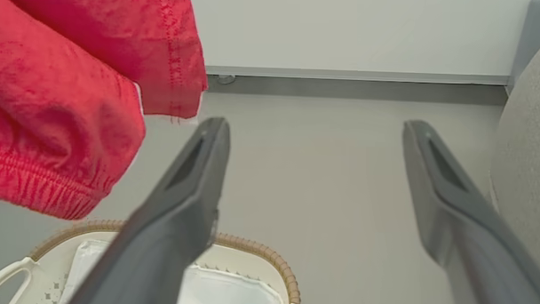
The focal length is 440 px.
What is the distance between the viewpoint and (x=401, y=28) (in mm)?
698

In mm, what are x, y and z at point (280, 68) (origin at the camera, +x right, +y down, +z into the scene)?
(20, -157, 803)

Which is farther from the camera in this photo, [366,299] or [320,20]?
[320,20]

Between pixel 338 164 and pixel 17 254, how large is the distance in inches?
19.55

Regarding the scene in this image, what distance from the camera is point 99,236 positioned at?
49.8cm

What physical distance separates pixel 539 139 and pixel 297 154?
41.9cm

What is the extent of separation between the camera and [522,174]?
407 mm

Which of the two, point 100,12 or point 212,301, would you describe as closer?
point 100,12

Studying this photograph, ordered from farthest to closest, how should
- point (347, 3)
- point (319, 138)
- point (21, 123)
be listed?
point (319, 138) → point (347, 3) → point (21, 123)

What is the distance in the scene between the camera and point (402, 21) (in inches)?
27.08

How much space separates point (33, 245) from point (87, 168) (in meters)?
0.559

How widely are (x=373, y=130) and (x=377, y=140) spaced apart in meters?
0.025

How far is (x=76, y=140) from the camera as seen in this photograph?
0.196 metres

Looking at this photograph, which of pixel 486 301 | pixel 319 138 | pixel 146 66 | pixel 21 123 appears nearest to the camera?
pixel 486 301

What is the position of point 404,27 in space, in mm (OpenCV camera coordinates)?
(225, -207, 694)

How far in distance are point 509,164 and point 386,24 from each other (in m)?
0.345

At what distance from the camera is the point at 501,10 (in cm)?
64.0

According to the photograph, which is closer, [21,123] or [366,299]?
[21,123]

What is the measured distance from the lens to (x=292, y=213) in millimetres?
664

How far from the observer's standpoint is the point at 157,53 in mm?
236

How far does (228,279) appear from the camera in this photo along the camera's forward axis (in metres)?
0.493

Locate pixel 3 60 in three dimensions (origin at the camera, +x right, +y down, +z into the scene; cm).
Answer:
(-10.3, -3.6, 17.2)

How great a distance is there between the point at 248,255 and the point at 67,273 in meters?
0.203
